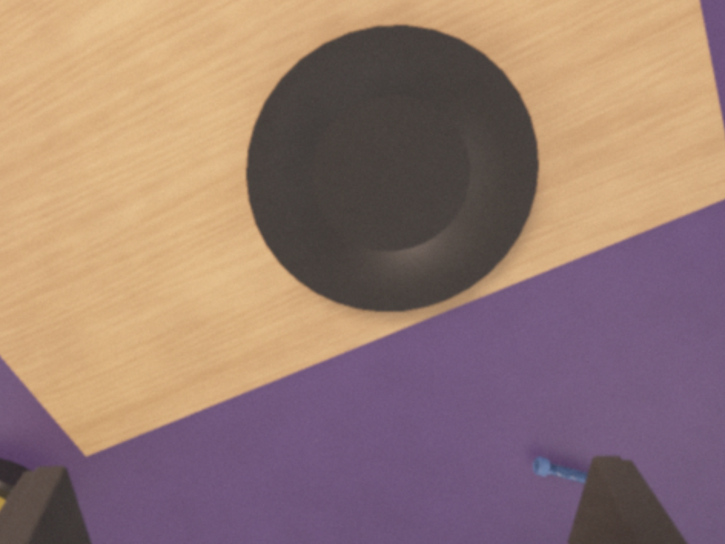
When you look at this picture and think about how far things are from the camera, which would you say is nearer, the bolt @ [558, 471] or the plate @ [392, 168]?
plate

Does the point at [85, 229] sit beyond the 210mm mark from the camera? (Y/N)
Y

From the camera, how far is the point at [444, 358] in millimetres? Roughly is fine. Just the number.
396

